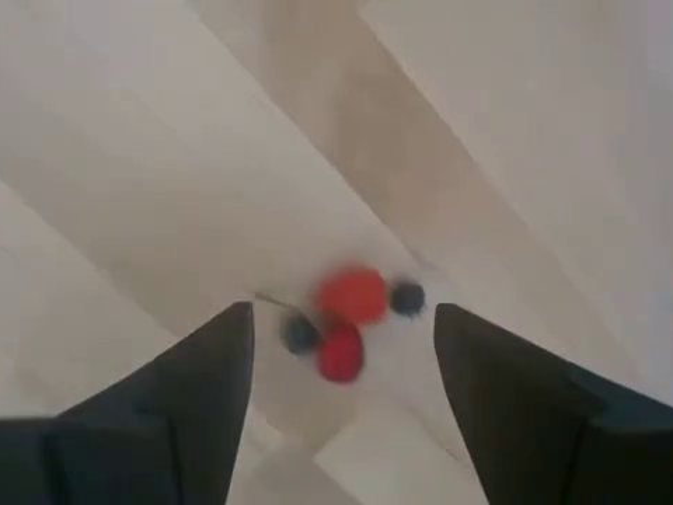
**What's the distance from the claw tips to the red fruit near [341, 352]?
a) 158 millimeters
b) 76 millimeters
c) 694 millimeters
d) 332 millimeters**
b) 76 millimeters

